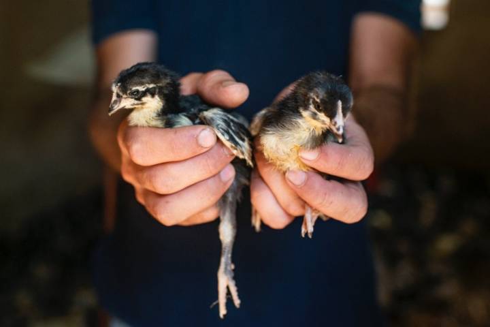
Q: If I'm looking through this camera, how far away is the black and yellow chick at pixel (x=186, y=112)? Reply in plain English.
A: The black and yellow chick at pixel (x=186, y=112) sits about 58.7 centimeters away.
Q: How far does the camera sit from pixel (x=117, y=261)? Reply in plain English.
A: Somewhere near 74.5 centimeters.
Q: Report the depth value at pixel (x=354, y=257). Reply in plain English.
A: Its depth is about 72.2 centimeters.
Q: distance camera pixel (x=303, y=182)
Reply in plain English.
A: 53.4 centimeters from the camera.
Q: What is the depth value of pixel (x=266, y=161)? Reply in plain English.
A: Estimated at 56.4 centimeters.
